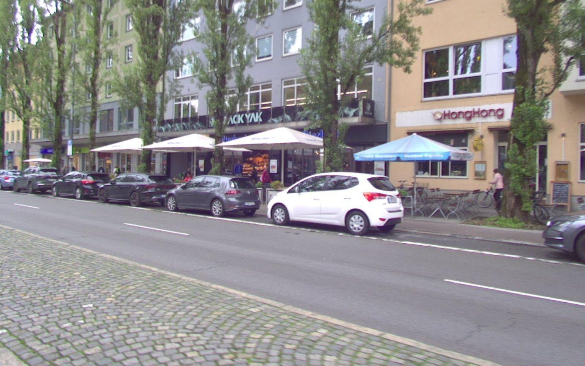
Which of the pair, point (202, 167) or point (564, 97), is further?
point (202, 167)

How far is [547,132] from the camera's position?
13233 millimetres

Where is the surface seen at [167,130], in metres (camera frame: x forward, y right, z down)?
(31.89, -9.76, -4.00)

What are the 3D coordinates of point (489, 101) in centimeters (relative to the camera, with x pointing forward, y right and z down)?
(1907, 874, -356)

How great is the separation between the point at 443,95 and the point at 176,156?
894 inches

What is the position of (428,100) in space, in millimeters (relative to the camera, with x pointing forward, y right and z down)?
(20717, 6611, -3924)

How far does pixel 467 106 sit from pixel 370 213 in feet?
38.0

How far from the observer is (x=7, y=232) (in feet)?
27.2

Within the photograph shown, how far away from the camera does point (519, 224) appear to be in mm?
12944

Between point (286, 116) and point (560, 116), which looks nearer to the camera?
point (560, 116)

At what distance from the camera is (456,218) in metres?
14.5

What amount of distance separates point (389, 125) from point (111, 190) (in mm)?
14065

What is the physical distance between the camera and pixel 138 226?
10.9 meters

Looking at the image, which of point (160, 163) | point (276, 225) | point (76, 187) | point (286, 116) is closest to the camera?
point (276, 225)

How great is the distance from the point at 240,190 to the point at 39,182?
16.4m

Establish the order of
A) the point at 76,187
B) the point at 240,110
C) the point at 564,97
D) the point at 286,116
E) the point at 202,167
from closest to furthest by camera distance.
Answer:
the point at 564,97
the point at 76,187
the point at 286,116
the point at 240,110
the point at 202,167

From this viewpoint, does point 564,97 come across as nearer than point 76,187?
Yes

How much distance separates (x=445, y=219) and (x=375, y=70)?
10888 millimetres

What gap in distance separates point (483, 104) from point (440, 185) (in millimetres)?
4073

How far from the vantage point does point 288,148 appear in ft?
77.5

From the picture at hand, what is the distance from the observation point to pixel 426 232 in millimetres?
11600

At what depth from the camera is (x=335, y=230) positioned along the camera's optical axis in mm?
11622

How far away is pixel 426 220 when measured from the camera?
14055 mm
